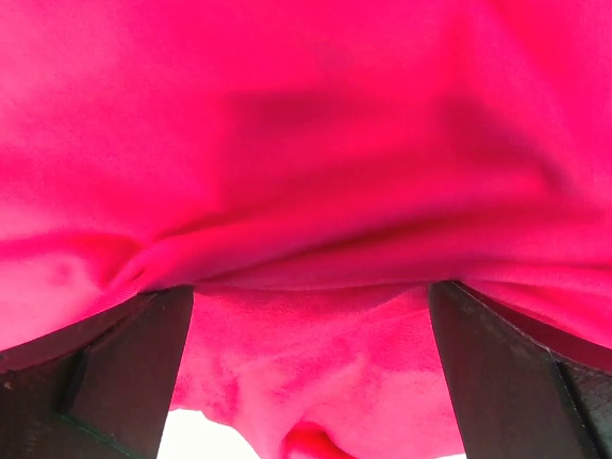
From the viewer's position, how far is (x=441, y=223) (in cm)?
13.3

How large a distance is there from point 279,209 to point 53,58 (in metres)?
0.072

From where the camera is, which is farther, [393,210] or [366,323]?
[366,323]

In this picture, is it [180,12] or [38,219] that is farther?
[38,219]

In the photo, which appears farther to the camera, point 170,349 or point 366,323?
point 366,323

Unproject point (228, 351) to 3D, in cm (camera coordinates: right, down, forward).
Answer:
(-3.0, 4.7, 16.2)

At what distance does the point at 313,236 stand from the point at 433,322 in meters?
0.051

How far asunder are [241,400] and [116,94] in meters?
0.134

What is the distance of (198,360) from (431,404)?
0.335ft

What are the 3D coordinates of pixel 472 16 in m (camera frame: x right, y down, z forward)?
(0.041, -0.053, 0.102)

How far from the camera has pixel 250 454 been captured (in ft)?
0.723

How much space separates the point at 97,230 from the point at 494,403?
0.123 m

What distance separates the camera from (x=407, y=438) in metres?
0.195

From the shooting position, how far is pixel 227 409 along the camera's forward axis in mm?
189

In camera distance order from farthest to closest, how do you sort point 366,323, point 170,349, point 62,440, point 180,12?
1. point 366,323
2. point 170,349
3. point 180,12
4. point 62,440

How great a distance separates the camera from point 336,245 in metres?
0.137

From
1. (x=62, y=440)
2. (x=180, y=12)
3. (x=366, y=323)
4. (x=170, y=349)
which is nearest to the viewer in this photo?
(x=62, y=440)

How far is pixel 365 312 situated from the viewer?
151 millimetres

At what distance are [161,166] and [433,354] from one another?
0.120 meters

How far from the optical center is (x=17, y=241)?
13.6 cm

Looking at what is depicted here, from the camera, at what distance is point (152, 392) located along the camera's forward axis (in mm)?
113

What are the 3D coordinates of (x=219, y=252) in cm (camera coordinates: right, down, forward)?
(-2.8, 0.8, 13.6)

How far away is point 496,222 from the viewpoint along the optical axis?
0.427 feet
